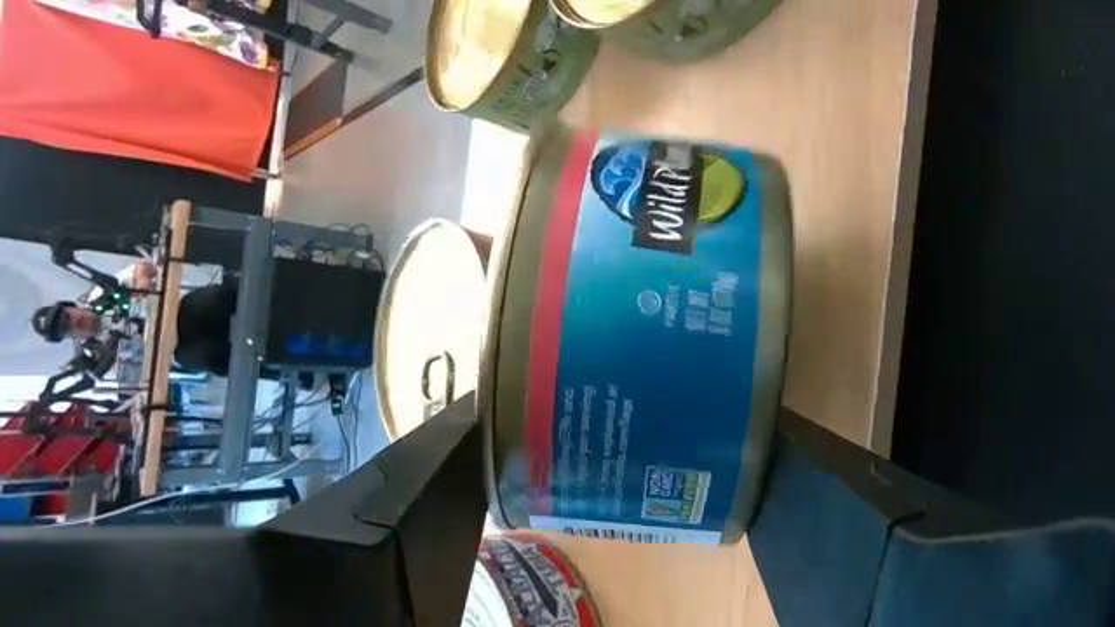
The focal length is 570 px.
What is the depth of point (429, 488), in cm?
6.8
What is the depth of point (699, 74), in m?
0.164
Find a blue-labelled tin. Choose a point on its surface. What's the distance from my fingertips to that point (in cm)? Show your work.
Where the fingertips would meet: at (614, 417), depth ~ 11.0 cm
Blue-labelled tin: at (636, 340), depth ~ 7.8 cm
Ahead = object depth - fingertip depth = 7.8 - 11.0 = -3.2 cm
Right of the fingertips ~ 0.0 cm
Down from the fingertips ~ -1.6 cm
Distance = sqrt(ahead**2 + right**2 + down**2) = sqrt((-3.2)**2 + 0.0**2 + (-1.6)**2) = 3.6 cm
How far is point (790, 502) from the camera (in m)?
0.080
